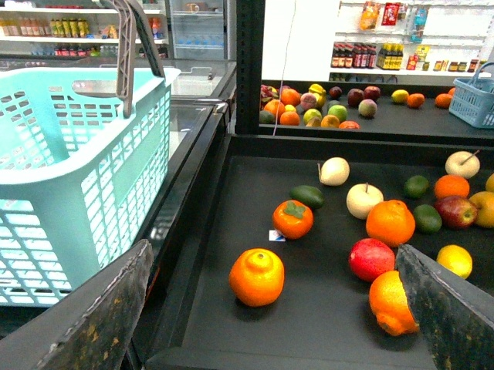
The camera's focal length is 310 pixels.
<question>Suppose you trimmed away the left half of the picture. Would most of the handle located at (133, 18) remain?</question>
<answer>no</answer>
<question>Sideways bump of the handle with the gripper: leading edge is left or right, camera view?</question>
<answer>left</answer>
